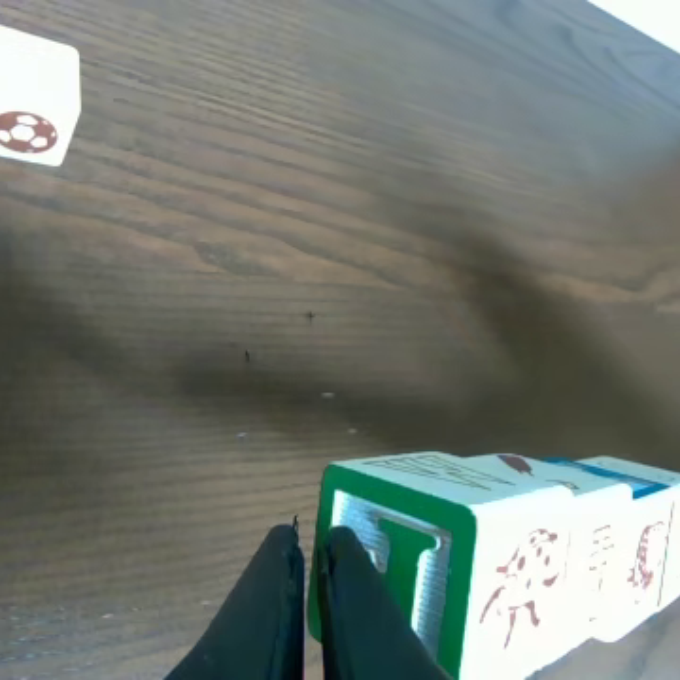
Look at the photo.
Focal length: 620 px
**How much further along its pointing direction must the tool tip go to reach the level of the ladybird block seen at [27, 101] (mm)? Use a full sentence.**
In the pointing direction, the distance still to close between the jaws and the ladybird block seen at [27, 101] is 138 mm.

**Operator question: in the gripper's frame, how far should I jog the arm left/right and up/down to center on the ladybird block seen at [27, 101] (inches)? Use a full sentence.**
The sideways and vertical offset from the gripper's axis to the ladybird block seen at [27, 101] is 3.6 in to the left and 2.2 in up.

